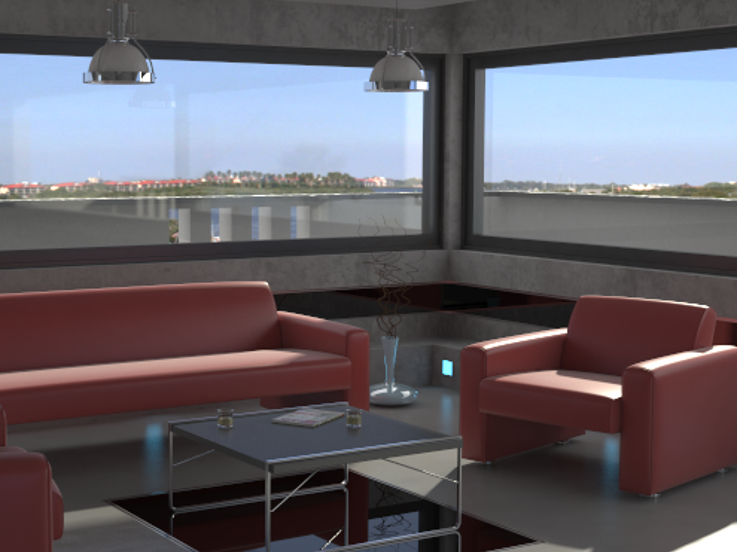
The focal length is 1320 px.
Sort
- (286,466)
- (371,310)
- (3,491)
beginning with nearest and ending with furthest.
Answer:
(3,491) < (286,466) < (371,310)

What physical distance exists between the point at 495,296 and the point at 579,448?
222cm

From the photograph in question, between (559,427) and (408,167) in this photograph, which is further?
(408,167)

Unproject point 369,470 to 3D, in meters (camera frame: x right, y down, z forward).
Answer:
(0.00, 1.05, 7.14)

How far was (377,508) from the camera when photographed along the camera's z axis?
21.0 feet

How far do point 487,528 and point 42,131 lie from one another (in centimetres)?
413

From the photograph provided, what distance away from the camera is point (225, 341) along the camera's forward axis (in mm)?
8169

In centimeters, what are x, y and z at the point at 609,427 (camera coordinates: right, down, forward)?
(118, 75, 661)

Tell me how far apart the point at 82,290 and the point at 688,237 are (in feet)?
12.5

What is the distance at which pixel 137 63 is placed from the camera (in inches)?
268

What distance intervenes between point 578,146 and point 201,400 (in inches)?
139

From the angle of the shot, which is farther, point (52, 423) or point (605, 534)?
point (52, 423)

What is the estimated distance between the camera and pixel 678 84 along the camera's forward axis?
8.54 metres

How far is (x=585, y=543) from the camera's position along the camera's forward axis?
5883mm

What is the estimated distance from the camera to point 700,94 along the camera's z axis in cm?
839

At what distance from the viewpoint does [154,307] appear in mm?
7954

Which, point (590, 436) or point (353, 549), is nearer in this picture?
point (353, 549)

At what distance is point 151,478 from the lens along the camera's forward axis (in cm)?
689

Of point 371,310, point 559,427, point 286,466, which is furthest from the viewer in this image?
point 371,310

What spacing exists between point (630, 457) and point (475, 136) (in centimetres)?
406

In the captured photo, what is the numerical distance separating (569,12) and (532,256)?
175 cm

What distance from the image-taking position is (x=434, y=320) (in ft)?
33.5

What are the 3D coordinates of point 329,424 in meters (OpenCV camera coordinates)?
(-0.19, 0.71, 6.27)
